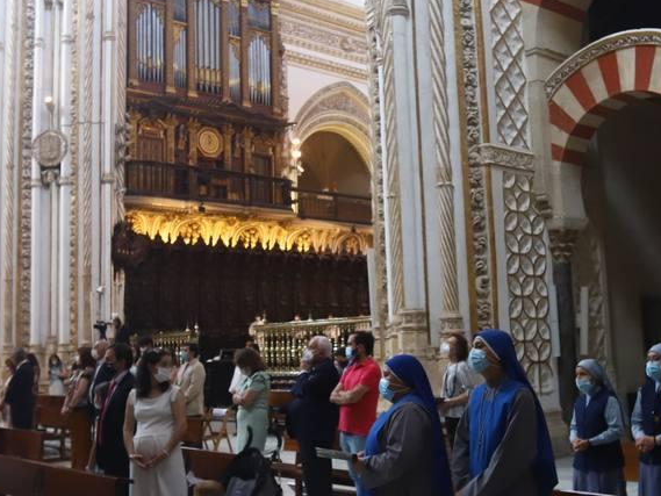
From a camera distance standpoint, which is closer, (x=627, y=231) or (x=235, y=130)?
(x=627, y=231)

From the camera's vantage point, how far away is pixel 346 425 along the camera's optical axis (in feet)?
20.4

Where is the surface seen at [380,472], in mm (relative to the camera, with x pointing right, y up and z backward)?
(204, -894, -3432)

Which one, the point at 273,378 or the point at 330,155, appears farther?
the point at 330,155

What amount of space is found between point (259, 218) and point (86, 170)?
148 inches

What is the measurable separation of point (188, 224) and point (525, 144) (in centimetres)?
864

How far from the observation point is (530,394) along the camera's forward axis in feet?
10.6

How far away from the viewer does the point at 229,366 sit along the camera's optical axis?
1476 centimetres

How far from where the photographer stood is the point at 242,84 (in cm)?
1819

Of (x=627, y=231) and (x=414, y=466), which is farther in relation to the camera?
(x=627, y=231)

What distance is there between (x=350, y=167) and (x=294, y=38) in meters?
4.40

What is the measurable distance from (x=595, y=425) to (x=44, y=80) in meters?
13.4

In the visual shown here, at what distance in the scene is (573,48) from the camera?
10.3 meters

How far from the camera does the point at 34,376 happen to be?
33.2 feet

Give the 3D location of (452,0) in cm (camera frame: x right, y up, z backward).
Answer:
(142, 286, -984)

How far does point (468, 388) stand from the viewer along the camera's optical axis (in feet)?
21.5

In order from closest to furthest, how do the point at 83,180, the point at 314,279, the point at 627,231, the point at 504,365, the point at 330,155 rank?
the point at 504,365, the point at 627,231, the point at 83,180, the point at 314,279, the point at 330,155

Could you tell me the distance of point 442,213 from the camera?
932cm

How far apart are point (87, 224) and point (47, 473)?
10.3m

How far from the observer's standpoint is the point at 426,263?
9316mm

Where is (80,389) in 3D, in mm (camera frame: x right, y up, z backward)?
(-2231, -1273, -7879)

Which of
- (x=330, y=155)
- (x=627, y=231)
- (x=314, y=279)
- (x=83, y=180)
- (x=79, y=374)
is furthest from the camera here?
(x=330, y=155)

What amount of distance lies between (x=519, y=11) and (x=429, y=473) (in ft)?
25.7
